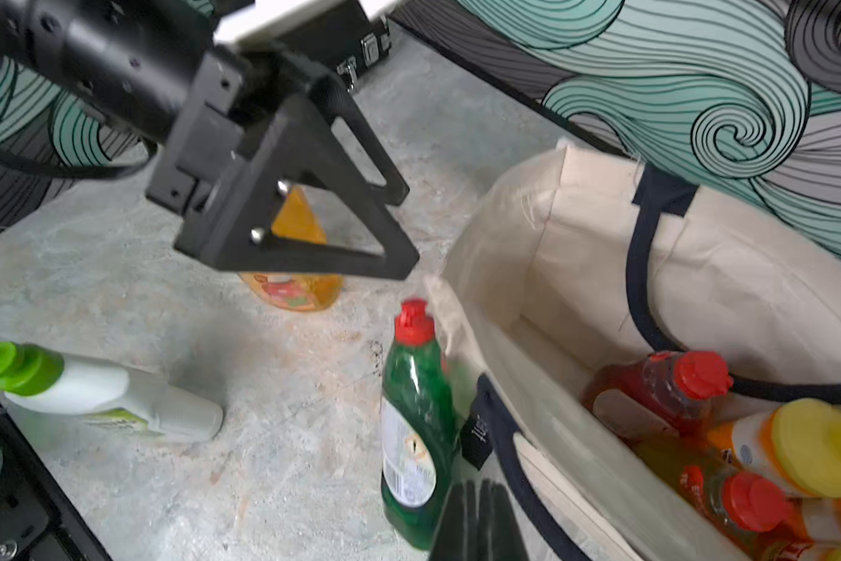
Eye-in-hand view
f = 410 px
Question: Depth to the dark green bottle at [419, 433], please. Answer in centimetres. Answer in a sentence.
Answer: The camera sees the dark green bottle at [419, 433] at a depth of 27.8 cm.

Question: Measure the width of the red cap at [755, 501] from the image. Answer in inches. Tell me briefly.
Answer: Width-wise, the red cap at [755, 501] comes in at 1.3 in.

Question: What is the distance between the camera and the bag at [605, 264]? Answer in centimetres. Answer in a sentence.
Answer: The bag at [605, 264] has a depth from the camera of 35.2 cm.

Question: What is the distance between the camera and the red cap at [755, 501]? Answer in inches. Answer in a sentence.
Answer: Looking through the camera, the red cap at [755, 501] is about 9.6 in away.

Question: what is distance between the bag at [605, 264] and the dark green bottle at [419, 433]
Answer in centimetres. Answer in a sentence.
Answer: A string stretched from the bag at [605, 264] to the dark green bottle at [419, 433] would measure 20.0 cm.

